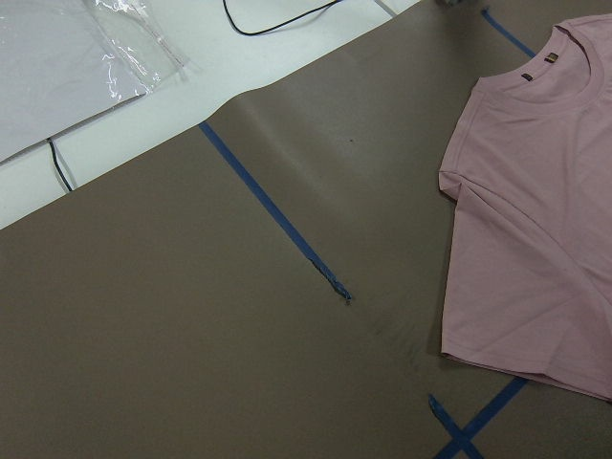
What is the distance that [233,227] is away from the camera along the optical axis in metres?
0.442

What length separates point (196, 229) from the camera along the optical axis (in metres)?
0.439

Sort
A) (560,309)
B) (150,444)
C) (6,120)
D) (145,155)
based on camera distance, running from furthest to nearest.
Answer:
1. (6,120)
2. (145,155)
3. (560,309)
4. (150,444)

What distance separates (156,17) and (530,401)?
722 millimetres

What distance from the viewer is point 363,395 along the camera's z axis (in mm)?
382

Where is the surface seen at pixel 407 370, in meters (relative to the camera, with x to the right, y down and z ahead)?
(0.090, 0.122, 0.393)

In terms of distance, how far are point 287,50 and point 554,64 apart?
1.226ft

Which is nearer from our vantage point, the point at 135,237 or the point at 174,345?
the point at 174,345

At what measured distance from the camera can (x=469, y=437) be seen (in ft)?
1.222

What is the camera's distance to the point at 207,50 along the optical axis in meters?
0.679

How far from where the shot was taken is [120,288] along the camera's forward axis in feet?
1.348

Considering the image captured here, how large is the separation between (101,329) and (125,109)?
0.351 m

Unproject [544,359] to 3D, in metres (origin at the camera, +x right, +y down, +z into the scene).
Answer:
(0.216, 0.115, 0.402)

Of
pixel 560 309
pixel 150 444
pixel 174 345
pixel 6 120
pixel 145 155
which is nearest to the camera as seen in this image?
pixel 150 444

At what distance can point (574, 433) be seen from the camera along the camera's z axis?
0.378m

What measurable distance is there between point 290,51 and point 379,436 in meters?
0.560

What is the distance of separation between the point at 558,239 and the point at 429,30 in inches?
12.31

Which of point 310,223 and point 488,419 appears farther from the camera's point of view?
point 310,223

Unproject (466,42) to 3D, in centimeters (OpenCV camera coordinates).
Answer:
(20.6, -24.5, 57.3)

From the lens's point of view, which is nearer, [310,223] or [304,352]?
[304,352]

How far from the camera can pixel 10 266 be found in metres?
0.413

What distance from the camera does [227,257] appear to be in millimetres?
428

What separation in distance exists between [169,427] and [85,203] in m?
0.233
